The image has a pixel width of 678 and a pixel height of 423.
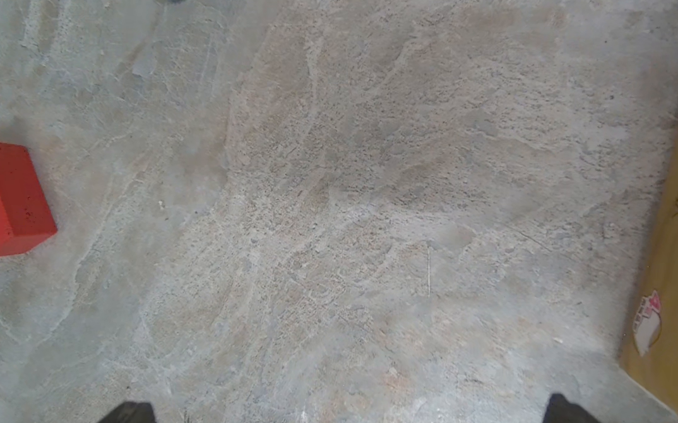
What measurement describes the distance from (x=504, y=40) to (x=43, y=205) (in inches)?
10.94

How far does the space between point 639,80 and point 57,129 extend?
1.058ft

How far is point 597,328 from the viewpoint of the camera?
0.198 meters

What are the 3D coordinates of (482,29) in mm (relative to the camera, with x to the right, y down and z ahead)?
(73, -86, 205)

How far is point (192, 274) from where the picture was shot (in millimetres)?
245

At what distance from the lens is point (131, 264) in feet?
0.830

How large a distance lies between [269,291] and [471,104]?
140 mm

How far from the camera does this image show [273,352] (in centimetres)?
23.5

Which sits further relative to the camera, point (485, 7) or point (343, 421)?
point (343, 421)

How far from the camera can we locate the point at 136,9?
0.817ft

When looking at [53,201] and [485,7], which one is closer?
[485,7]

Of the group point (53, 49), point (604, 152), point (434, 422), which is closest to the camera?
point (604, 152)

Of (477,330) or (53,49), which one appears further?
(53,49)

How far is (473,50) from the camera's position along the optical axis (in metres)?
0.207

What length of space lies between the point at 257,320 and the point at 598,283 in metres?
0.172

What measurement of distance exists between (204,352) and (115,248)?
0.079 meters

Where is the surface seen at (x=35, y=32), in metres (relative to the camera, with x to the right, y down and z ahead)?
(-0.191, -0.106, 0.265)

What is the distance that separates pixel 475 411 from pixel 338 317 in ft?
0.259

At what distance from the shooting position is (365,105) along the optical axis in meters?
0.220

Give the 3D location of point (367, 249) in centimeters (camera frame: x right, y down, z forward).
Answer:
(1.5, 1.8, 22.2)

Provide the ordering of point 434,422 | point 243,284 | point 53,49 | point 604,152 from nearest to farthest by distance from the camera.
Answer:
1. point 604,152
2. point 434,422
3. point 243,284
4. point 53,49

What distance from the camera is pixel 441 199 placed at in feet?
0.697

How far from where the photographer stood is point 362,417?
225 millimetres
